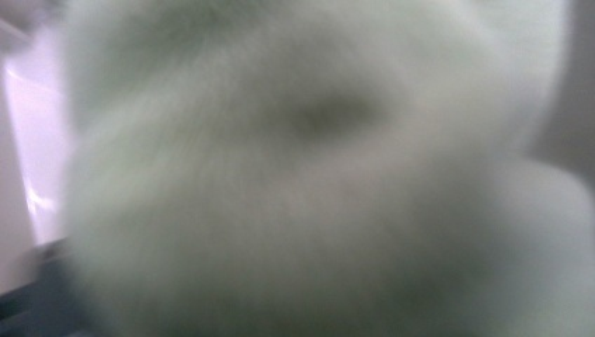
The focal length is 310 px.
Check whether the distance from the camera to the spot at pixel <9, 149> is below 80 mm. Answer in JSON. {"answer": false}
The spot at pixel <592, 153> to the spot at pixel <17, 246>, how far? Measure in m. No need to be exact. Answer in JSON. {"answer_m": 0.21}
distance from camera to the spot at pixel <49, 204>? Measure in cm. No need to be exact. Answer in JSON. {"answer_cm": 11}
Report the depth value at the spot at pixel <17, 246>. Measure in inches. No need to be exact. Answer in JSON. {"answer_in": 4}
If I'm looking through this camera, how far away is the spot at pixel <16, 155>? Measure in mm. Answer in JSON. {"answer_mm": 112}
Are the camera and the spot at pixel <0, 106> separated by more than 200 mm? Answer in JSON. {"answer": false}
